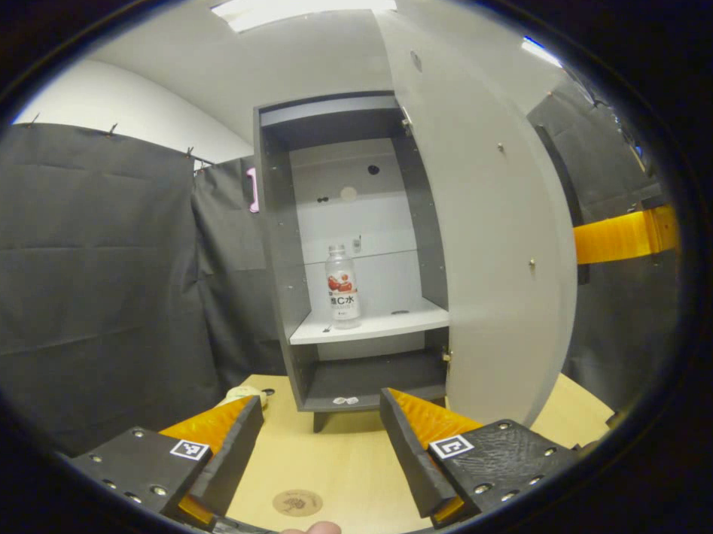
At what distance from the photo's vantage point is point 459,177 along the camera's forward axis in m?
0.343

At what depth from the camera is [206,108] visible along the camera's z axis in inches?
67.36

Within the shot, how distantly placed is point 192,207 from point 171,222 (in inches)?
8.30

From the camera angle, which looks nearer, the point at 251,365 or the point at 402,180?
the point at 402,180

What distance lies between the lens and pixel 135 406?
0.520 m

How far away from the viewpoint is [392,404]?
119 millimetres

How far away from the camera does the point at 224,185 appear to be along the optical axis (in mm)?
1213

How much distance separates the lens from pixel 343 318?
538mm

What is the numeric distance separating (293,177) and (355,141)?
0.915 feet

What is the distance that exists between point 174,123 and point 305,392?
7.923 feet

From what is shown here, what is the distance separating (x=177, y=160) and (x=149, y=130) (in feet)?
2.021

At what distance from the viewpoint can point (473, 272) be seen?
1.193 feet

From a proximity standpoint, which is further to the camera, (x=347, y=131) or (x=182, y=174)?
(x=182, y=174)

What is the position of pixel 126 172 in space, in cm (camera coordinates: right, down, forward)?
(-110.3, -56.6, 69.1)

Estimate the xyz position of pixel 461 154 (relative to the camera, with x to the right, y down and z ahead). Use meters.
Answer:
(0.170, -0.194, 0.311)

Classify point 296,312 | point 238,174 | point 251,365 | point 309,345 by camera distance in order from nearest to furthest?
point 296,312 → point 309,345 → point 251,365 → point 238,174

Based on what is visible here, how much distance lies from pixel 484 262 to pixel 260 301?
3.358 feet

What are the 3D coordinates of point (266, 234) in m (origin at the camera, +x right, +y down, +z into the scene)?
(-0.183, -0.078, 0.468)

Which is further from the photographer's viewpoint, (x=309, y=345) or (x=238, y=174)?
(x=238, y=174)

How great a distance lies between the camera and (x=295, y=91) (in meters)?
1.876

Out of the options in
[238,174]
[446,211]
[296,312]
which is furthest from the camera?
[238,174]

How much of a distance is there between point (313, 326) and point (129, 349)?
2.798 ft

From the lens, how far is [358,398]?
0.538 metres
